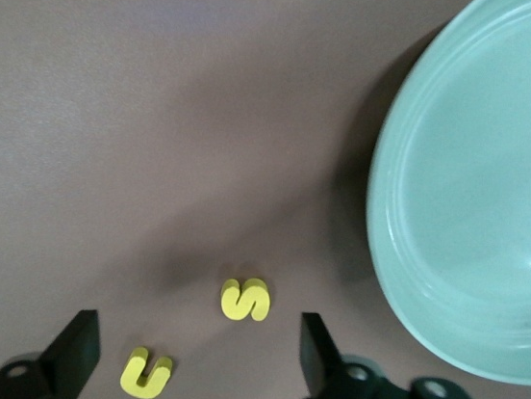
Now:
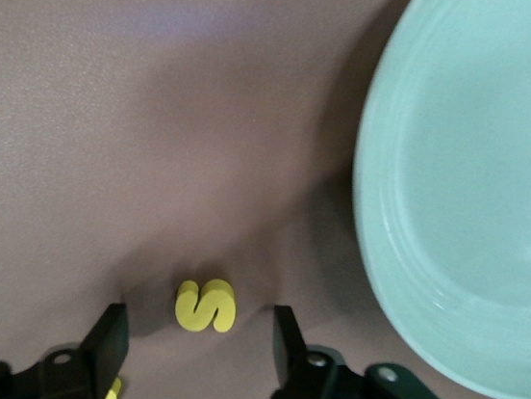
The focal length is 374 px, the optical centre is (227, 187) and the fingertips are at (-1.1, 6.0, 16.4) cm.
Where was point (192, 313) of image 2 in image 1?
[235, 305]
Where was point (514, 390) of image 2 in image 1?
[495, 370]
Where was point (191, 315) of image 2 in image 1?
[234, 306]
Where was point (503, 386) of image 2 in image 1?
[486, 366]
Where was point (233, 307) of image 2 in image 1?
[267, 300]
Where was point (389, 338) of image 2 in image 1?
[394, 329]
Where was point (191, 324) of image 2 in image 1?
[233, 313]
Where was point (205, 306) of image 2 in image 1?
[245, 300]
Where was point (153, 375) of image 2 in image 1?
[199, 355]
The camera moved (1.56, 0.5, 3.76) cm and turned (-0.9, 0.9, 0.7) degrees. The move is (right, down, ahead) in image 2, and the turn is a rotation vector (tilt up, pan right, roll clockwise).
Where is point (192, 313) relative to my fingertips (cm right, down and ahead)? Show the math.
Match in image 1: (235, 305)
Lens distortion: small
Without the rotation = (235, 305) rotated by (0.9, -0.9, -0.7) degrees = (230, 298)
Disparity in x = 230 - 192 = 38 px
Pixels from centre = 230 - 227 = 3 px
Depth = (focal length * move right - pixels from centre * move ahead) / disparity = (374 * 1.56 - 3 * 3.76) / 38 = (583.44 - 11.28) / 38 = 572.16 / 38 = 15.1 cm
Right of the camera = (x - centre x) * depth / focal length = (192 - 227) * 15.1 / 374 = -1.4 cm
Down from the camera = (y - centre y) * depth / focal length = (313 - 187) * 15.1 / 374 = 5.1 cm
Offset = (right, down, depth) - fingertips = (-1.4, 5.1, 15.1) - (-1.1, 6.0, 16.4) = (-0.3, -0.9, -1.3) cm
Between the fingers? maybe
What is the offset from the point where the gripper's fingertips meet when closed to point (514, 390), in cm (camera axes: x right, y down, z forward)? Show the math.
Match in image 1: (495, 370)
Lens distortion: small
Without the rotation = (495, 370) rotated by (0.9, -0.9, -0.7) degrees = (486, 358)
Disparity in y = 358 - 390 = -32 px
Pixels from centre = 358 - 187 = 171 px
Depth = (focal length * move down - pixels from centre * move ahead) / disparity = (374 * 0.5 - 171 * 3.76) / (-32) = (187 - 642.96) / (-32) = -455.96 / (-32) = 14.2 cm
Right of the camera = (x - centre x) * depth / focal length = (514 - 227) * 14.2 / 374 = 10.9 cm
Down from the camera = (y - centre y) * depth / focal length = (390 - 187) * 14.2 / 374 = 7.7 cm
Offset = (right, down, depth) - fingertips = (10.9, 7.7, 14.2) - (-1.1, 6.0, 16.4) = (12.0, 1.7, -2.2) cm
Between the fingers? no
